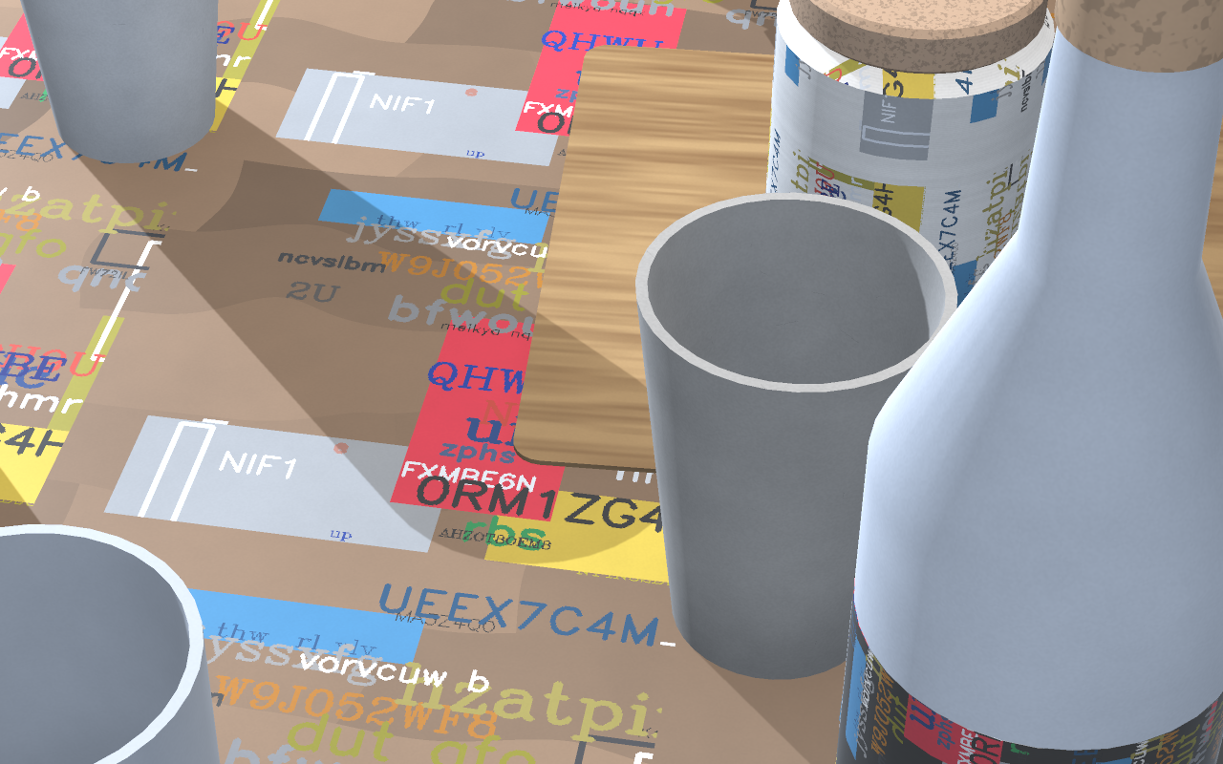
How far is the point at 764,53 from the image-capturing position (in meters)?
0.933

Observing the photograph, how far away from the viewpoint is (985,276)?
467 mm

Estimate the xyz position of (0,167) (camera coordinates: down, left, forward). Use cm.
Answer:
(-7.2, 20.4, 87.4)

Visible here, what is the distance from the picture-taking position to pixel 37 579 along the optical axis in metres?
0.612

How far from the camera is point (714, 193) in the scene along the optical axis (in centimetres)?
86.5

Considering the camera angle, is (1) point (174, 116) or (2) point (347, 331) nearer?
(2) point (347, 331)

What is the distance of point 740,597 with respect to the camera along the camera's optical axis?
67.9 centimetres

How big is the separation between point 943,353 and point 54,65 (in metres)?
0.463

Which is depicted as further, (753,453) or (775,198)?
(775,198)

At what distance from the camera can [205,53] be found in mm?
867

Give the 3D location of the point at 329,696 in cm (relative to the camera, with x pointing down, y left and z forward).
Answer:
(8.3, 7.5, 69.4)

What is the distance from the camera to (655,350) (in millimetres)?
639

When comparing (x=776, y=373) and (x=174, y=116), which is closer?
(x=776, y=373)

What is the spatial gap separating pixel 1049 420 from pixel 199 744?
0.222 m

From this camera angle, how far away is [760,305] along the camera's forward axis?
69.5 centimetres

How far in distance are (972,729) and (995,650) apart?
2.2 centimetres

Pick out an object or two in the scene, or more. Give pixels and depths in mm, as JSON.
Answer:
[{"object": "cup", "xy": [776, 444], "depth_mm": 633}]

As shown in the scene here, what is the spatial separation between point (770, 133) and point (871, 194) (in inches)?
1.84
